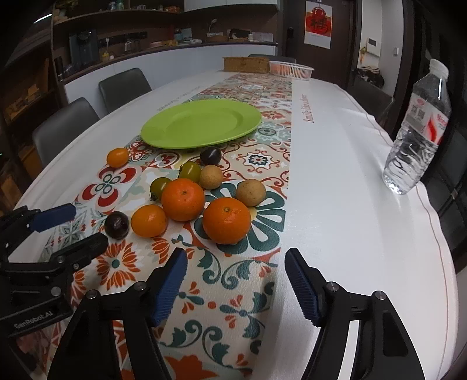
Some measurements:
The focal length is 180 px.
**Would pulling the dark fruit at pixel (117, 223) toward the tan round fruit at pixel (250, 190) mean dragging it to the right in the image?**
yes

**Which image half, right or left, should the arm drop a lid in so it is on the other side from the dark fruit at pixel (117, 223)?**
right

